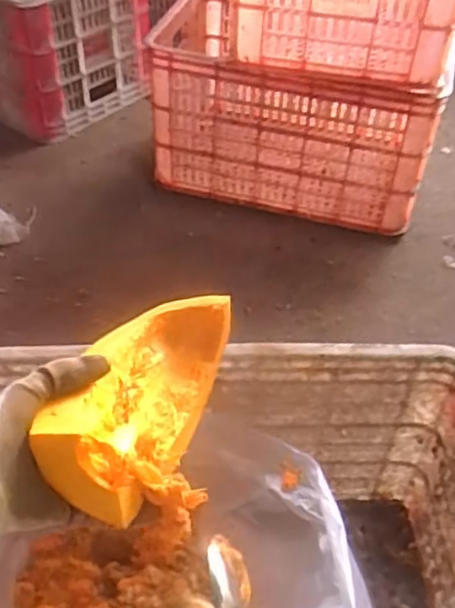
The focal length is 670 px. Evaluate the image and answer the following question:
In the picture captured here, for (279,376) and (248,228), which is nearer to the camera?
(279,376)

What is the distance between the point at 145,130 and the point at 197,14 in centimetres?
25.9

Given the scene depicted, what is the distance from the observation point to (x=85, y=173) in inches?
53.27

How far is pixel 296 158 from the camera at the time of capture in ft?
3.948

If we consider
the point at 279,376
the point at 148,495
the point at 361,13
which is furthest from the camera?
the point at 361,13

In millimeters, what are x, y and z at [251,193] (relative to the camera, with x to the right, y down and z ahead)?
(46, -210, 1268)

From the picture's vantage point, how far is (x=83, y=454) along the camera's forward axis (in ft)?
1.362

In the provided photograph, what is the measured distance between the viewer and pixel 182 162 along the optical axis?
1.265m

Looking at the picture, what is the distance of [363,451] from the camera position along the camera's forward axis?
76.8 cm

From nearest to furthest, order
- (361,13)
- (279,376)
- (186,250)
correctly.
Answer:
(279,376) < (361,13) < (186,250)

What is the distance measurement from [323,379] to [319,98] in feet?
1.977

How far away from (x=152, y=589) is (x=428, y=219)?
896 mm

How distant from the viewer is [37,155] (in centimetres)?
135.4

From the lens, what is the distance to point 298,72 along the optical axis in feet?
3.551

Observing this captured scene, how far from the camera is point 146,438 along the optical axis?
45.2cm

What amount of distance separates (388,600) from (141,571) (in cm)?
28.7

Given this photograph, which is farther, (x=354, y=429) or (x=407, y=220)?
(x=407, y=220)

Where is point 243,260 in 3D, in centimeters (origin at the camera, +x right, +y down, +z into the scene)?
(2.9, -7.7, 119.0)

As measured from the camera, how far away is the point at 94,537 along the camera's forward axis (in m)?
0.745

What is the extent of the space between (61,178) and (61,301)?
0.347m

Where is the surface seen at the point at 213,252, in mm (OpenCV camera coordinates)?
(-25, -93, 1204)

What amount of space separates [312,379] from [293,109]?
0.613 m

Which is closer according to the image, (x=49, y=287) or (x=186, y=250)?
(x=49, y=287)
